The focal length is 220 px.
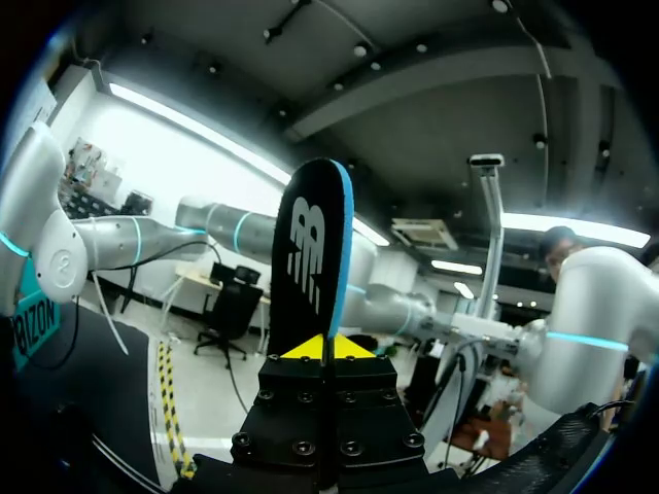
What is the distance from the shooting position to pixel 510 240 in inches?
111.12

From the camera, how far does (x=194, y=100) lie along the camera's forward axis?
6.374 ft

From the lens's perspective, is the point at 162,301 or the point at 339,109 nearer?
the point at 339,109

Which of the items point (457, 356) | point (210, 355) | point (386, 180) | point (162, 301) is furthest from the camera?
point (386, 180)

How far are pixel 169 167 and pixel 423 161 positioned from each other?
11.468 ft

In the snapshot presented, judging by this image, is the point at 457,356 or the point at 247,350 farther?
the point at 247,350

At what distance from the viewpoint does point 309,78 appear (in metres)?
1.942

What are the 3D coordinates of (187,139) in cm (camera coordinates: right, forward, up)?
(-202.7, 226.2, 160.8)

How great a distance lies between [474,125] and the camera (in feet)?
5.479

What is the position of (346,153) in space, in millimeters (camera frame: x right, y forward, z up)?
(238, 3222, 1592)

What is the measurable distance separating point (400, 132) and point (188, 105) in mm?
2833

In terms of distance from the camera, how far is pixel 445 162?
8.030 feet

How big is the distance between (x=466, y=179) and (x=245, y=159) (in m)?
3.128

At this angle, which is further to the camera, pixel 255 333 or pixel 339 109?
pixel 255 333

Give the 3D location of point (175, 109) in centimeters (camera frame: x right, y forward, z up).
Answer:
(-193.8, 172.1, 178.7)

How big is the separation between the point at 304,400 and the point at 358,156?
3.531m

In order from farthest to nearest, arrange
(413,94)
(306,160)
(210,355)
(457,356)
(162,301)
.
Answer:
(306,160)
(162,301)
(210,355)
(413,94)
(457,356)

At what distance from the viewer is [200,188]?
2498mm

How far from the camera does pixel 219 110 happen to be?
2216 millimetres

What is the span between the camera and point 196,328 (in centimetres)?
235.9

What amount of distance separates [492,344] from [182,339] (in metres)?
2.719

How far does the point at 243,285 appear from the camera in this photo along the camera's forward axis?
1.978 m

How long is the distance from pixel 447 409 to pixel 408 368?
4.110 metres
